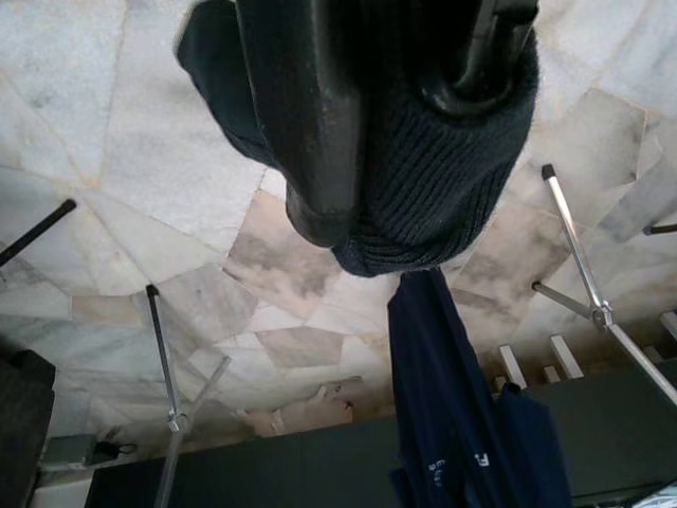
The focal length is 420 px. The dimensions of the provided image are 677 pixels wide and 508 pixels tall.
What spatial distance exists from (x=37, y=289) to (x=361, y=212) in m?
1.28

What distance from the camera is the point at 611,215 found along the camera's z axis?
110.1 centimetres

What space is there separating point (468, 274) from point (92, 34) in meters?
1.02

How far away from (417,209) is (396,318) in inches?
41.12

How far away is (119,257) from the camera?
103.8 centimetres

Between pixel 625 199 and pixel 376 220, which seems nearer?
pixel 376 220

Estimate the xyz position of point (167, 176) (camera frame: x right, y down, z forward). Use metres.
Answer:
(-0.362, -0.174, 0.896)

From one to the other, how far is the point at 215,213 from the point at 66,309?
54.9cm

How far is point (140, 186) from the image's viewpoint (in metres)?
0.91

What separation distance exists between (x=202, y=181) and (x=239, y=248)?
204mm

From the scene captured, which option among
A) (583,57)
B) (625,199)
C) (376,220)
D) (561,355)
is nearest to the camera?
(376,220)

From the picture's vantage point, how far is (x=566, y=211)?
0.94 m

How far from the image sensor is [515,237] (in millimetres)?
1123

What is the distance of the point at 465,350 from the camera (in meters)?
0.79

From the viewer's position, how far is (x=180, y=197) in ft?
3.06

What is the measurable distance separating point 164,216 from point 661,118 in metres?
1.11

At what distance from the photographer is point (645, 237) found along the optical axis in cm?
117.9

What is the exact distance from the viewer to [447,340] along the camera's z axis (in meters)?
0.85

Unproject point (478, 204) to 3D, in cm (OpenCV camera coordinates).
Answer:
(2.5, -1.0, 7.6)

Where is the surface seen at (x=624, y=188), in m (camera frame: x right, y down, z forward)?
(0.705, -0.172, 1.041)

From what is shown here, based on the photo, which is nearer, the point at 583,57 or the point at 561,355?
the point at 583,57

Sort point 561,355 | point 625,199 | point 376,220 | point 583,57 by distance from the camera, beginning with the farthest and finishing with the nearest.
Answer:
point 561,355
point 625,199
point 583,57
point 376,220

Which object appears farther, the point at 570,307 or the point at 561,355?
the point at 561,355
